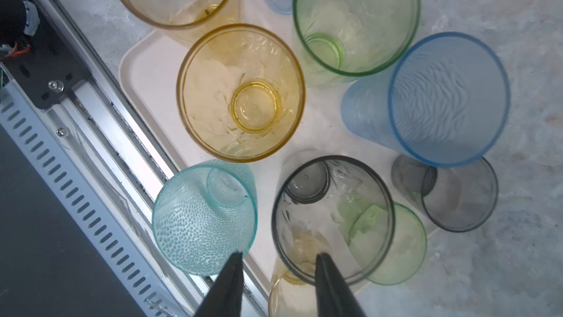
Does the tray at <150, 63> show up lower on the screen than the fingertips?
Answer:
No
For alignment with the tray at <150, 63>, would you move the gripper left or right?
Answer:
Left
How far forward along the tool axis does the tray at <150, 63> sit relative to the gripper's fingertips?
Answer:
229 millimetres
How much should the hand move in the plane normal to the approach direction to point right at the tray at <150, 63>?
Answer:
Left: 163 millimetres, up: 27 millimetres
